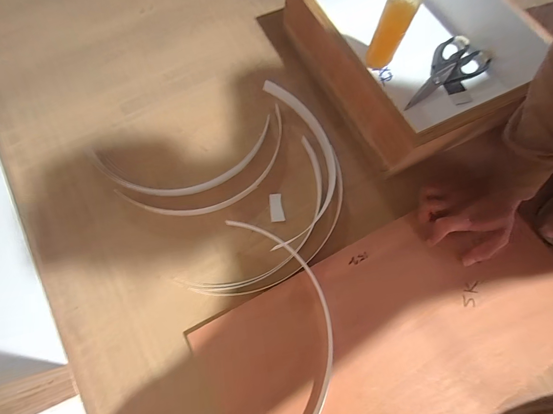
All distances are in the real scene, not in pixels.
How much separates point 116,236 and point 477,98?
2.282 ft

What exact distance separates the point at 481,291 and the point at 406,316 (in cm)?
12.7

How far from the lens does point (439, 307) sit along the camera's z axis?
418 millimetres

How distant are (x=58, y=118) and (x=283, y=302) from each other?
524mm

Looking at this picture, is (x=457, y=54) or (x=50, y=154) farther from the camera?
(x=457, y=54)

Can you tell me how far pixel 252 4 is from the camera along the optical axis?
0.636 metres

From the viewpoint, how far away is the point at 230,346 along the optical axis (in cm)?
39.0

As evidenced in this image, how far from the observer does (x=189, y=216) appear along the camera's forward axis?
46.5 centimetres

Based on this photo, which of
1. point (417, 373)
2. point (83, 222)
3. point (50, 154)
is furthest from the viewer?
point (50, 154)

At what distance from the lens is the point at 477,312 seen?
0.416 m

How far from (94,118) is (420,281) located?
2.063ft

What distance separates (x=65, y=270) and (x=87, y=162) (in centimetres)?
18.2

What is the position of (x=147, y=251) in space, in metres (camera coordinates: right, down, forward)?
(-0.203, 0.070, 0.445)

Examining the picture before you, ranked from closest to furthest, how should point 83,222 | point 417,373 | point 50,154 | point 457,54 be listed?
point 417,373 < point 83,222 < point 50,154 < point 457,54

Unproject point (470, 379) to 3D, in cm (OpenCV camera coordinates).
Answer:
(26.7, 23.8, 39.0)

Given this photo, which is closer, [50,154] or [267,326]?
[267,326]

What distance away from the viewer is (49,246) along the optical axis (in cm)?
43.9

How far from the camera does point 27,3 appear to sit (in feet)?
2.058

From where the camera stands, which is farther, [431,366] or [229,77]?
[229,77]

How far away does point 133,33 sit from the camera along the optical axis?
59.2cm

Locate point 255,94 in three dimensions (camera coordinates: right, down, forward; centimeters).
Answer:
(-4.1, -21.6, 54.7)

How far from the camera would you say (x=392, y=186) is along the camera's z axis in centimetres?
49.4

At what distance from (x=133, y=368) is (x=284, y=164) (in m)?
0.380
